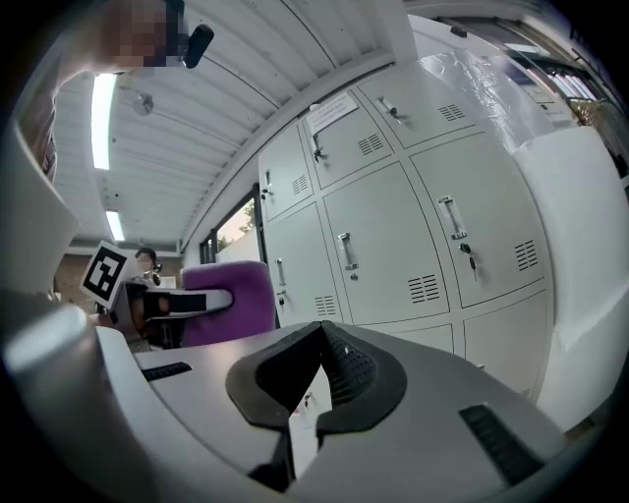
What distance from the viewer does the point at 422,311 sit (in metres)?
0.308

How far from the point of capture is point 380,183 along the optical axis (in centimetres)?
38.2

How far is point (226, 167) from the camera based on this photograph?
1771mm

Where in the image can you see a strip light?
(101,103)

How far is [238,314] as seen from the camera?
0.160m

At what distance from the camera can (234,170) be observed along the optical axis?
66.54 inches

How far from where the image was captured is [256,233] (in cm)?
191.2

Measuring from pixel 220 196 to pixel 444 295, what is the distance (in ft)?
8.992

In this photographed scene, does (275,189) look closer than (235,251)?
Yes

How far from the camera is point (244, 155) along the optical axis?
5.021 feet

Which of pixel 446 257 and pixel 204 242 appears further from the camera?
pixel 204 242

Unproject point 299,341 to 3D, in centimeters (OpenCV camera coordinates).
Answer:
(-1.2, 5.4, 7.9)

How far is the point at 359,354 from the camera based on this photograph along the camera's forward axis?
6.6 cm

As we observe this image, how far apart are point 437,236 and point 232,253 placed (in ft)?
8.707

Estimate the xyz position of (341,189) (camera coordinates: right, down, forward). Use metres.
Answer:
(0.069, -0.191, 0.447)

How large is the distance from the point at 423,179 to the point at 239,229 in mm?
2501

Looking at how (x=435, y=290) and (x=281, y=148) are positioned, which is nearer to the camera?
(x=435, y=290)

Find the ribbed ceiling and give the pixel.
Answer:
[294,60]

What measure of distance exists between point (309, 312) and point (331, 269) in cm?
17.6
